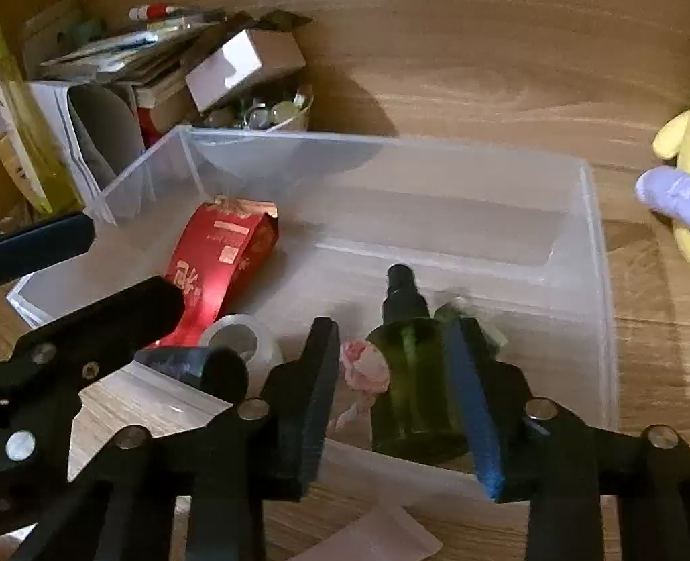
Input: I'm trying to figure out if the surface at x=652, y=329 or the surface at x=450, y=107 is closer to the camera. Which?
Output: The surface at x=652, y=329 is the nearer one.
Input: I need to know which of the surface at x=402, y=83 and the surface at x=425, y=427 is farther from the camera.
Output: The farther one is the surface at x=402, y=83.
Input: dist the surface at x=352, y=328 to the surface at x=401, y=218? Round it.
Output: Best guess: 7 cm.
